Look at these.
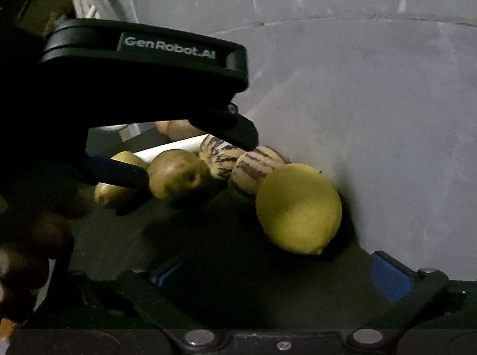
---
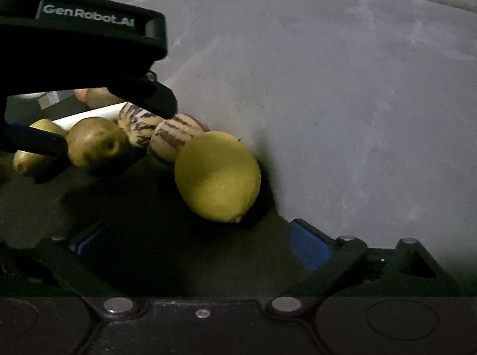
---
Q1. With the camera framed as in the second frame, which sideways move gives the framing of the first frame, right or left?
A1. left

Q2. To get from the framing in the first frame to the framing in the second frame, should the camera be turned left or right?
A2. right

